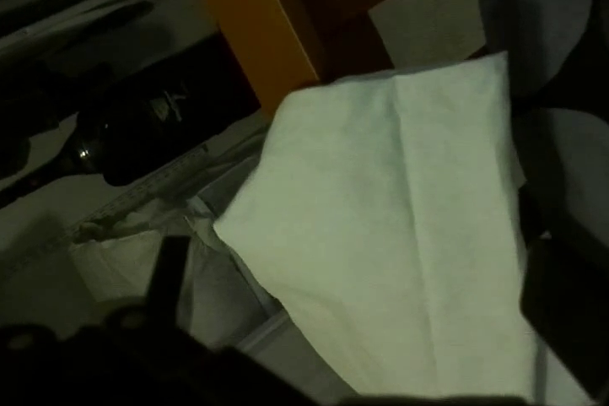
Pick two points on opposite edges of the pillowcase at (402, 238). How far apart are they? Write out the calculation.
Actual size ~ 15.4 cm
Edge pixels: (236, 257), (519, 226)
Apparent size = sqrt((519 - 236)**2 + (257 - 226)**2) = 285 px
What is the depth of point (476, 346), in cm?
30.4
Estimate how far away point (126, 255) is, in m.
1.510
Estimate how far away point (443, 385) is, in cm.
31.8
